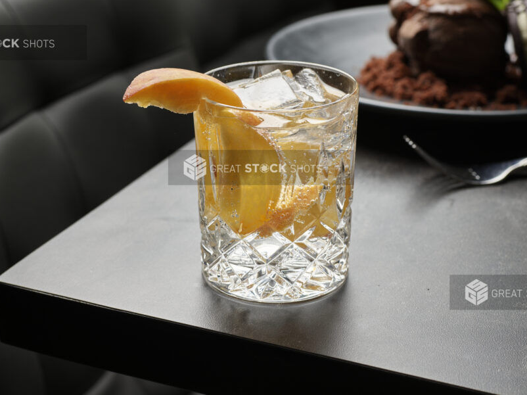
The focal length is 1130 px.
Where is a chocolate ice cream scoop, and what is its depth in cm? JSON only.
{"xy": [449, 29], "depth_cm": 72.0}
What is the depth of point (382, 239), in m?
0.578
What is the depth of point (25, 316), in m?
0.550
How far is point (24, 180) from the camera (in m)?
0.725
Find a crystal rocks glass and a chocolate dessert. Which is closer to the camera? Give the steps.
Crystal rocks glass: at (278, 188), depth ≈ 52.6 cm
Chocolate dessert: at (464, 47), depth ≈ 71.5 cm
Depths: 52.6 < 71.5
Closer: crystal rocks glass
